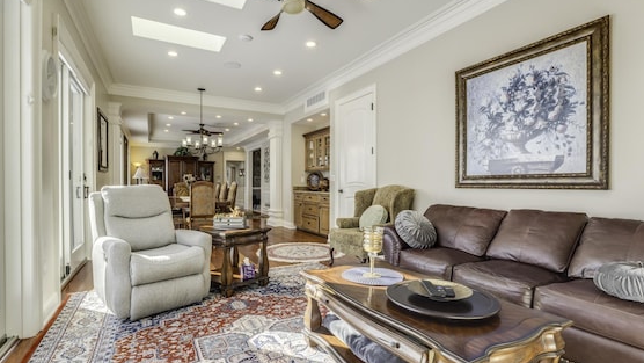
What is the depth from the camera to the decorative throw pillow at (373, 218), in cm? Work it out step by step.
Opposite edges: (359, 217), (387, 217)
Actual size across the line of sight ≈ 32.3 cm
Size in pixels = 387 - 359 = 28 px
Focal length ≈ 320 px
Depth = focal length · actual size / size in pixels = 320 · 32.3 / 28 = 369.1 cm
